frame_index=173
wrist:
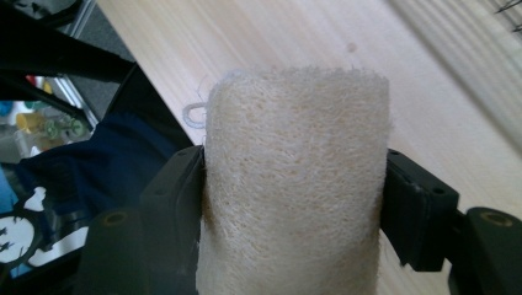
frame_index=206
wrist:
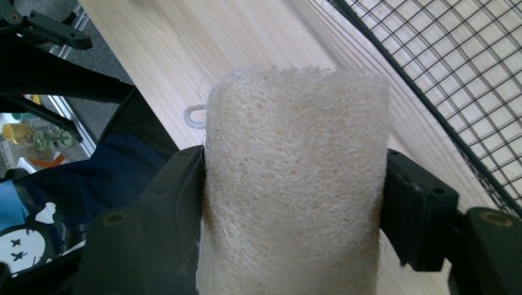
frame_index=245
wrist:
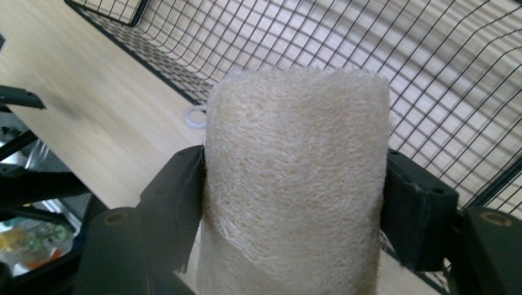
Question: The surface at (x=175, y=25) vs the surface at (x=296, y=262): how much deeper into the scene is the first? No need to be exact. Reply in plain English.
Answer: With the surface at (x=296, y=262) set to zero depth, the surface at (x=175, y=25) sits at 0.20 m.

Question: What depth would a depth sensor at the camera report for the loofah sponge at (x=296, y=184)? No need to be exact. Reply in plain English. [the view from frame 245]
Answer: The camera is separated from the loofah sponge at (x=296, y=184) by 0.07 m.

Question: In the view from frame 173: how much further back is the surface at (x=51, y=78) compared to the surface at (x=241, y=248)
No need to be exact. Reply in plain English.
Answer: The surface at (x=51, y=78) is farther from the camera than the surface at (x=241, y=248) by 1.17 m.

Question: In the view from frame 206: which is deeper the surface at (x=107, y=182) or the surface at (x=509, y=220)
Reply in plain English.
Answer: Between the surface at (x=107, y=182) and the surface at (x=509, y=220), the one lying at greater depth is the surface at (x=107, y=182).

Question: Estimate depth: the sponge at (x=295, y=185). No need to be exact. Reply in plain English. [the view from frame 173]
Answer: From the lens, the sponge at (x=295, y=185) is about 0.07 m away.

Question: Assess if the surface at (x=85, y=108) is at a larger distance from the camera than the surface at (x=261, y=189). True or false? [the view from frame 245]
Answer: True

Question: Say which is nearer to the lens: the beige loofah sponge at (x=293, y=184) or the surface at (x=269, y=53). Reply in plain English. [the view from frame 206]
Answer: Comparing how far the beige loofah sponge at (x=293, y=184) and the surface at (x=269, y=53) are from the camera, the nearer is the beige loofah sponge at (x=293, y=184).

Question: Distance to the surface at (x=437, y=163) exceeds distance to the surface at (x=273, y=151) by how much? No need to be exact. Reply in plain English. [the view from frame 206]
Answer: The surface at (x=437, y=163) is farther from the camera than the surface at (x=273, y=151) by 0.14 m.

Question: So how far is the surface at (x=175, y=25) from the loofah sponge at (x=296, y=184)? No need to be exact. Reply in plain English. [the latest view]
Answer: In the real scene, the surface at (x=175, y=25) and the loofah sponge at (x=296, y=184) are separated by 0.27 m, point to point.

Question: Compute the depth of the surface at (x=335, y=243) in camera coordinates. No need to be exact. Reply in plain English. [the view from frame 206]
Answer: From where the picture was taken, the surface at (x=335, y=243) is about 0.08 m away.

